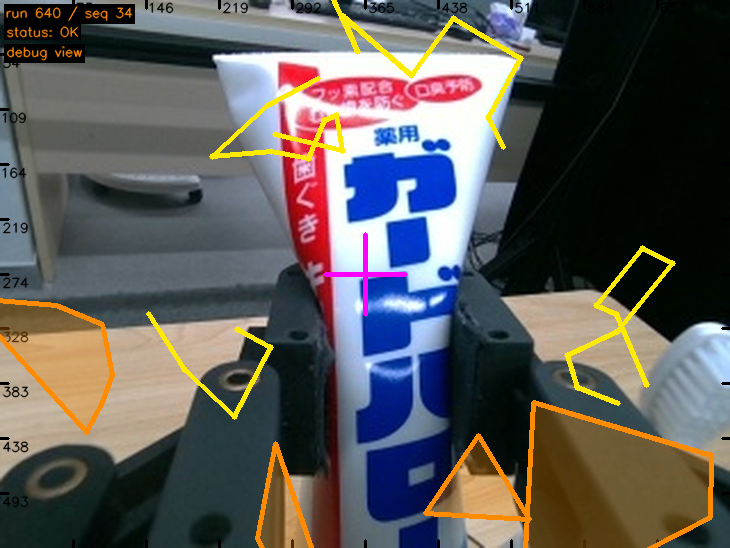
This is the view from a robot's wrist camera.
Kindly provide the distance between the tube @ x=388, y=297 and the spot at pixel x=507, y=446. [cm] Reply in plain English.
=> I'd say 3.1 cm.
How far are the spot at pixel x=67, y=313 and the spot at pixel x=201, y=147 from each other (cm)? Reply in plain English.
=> They're about 52.8 cm apart.
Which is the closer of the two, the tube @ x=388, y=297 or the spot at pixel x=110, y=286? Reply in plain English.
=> The tube @ x=388, y=297 is in front.
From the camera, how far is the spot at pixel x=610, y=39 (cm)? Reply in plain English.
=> The spot at pixel x=610, y=39 sits about 120.1 cm away.
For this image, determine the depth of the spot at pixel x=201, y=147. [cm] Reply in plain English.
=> 122.6 cm, roughly.
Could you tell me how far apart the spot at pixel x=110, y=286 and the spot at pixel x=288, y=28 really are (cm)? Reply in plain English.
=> roughly 78.7 cm
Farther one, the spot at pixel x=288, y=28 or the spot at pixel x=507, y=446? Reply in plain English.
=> the spot at pixel x=288, y=28
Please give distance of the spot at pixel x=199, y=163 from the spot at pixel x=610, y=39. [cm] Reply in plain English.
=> 103.3 cm
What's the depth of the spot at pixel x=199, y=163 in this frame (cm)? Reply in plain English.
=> 124.7 cm from the camera.
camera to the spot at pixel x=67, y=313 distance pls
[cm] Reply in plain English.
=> About 114.6 cm.
